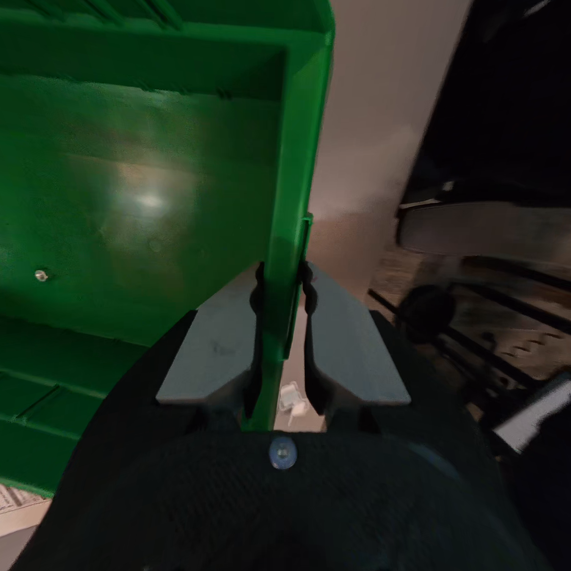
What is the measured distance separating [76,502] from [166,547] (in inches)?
0.88

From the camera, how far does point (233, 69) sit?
0.340 feet

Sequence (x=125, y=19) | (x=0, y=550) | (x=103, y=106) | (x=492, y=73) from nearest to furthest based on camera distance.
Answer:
(x=125, y=19), (x=103, y=106), (x=492, y=73), (x=0, y=550)

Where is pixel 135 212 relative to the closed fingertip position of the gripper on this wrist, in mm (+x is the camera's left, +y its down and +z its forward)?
(103, -36, 12)

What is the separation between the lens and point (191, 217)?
0.161 meters

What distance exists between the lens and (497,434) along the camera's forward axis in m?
0.503

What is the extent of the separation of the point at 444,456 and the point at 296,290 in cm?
9.2

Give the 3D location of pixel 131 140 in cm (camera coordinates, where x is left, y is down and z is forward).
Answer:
(9.5, -8.9, 14.7)

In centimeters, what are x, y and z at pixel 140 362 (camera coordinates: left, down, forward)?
(4.4, 2.3, 7.3)

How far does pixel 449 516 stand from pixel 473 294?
1.798 meters

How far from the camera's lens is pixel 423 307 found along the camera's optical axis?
4.368 ft

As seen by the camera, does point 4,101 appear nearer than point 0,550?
Yes

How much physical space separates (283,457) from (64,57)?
0.193 m

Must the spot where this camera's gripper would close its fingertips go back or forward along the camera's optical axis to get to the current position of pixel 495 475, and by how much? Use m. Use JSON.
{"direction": "back", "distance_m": 0.103}

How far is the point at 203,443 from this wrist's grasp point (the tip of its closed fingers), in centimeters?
11.4

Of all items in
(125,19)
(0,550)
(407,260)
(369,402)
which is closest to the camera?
(369,402)

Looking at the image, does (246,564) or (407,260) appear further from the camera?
(407,260)

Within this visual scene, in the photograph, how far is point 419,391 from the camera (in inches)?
2.59

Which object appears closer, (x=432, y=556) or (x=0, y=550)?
(x=432, y=556)

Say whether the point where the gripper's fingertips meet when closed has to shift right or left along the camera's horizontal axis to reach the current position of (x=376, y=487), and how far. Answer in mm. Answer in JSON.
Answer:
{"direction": "right", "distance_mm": 18}

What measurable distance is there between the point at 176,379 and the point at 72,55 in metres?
0.159

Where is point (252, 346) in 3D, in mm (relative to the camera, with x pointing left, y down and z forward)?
(11, 20, 78)

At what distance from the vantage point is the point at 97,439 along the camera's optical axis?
55 mm

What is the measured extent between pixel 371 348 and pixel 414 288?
1453mm

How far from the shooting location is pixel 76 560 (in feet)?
0.122

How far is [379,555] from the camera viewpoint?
0.038 m

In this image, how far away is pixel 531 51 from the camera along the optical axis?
26.9 centimetres
